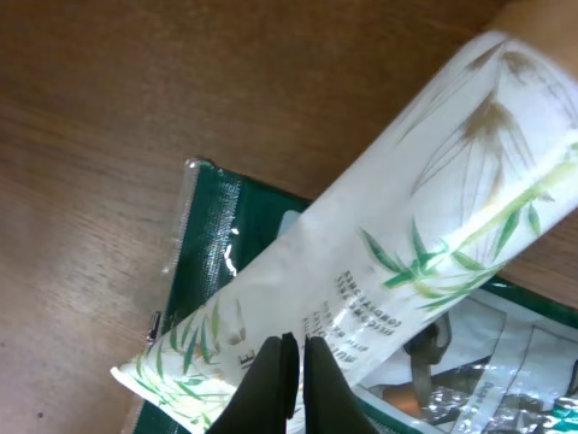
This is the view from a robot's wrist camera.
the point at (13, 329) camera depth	220 mm
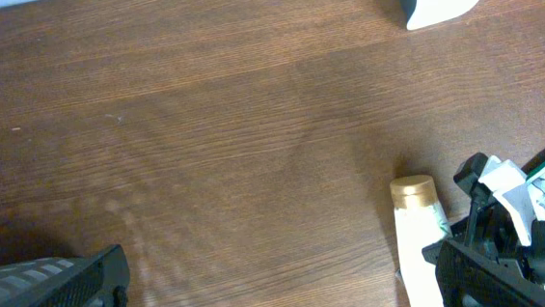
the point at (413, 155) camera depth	389 mm
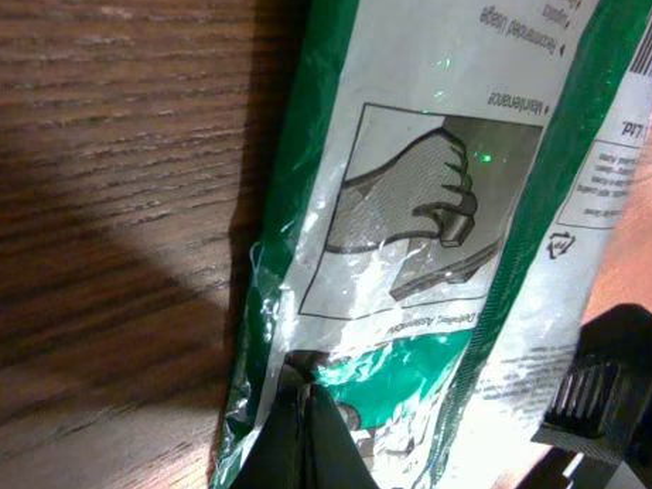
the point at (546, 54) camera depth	87 mm
